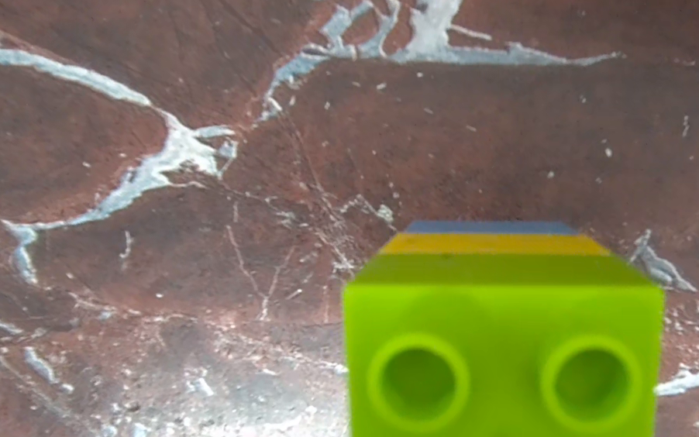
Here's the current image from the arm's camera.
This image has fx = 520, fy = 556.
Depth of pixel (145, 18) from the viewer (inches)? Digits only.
6.0
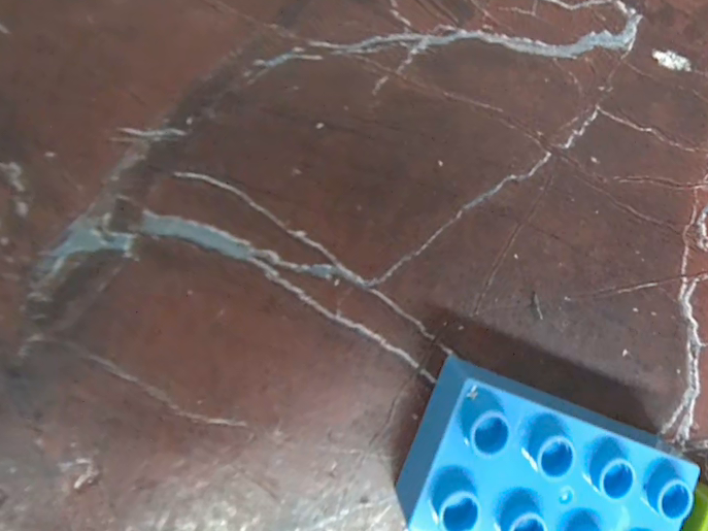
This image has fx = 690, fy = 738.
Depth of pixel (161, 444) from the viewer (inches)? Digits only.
6.4
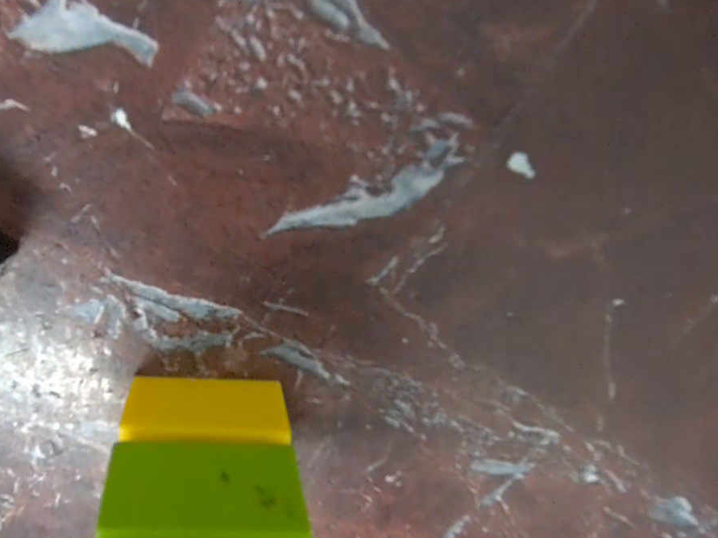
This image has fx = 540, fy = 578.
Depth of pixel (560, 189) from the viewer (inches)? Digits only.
4.7
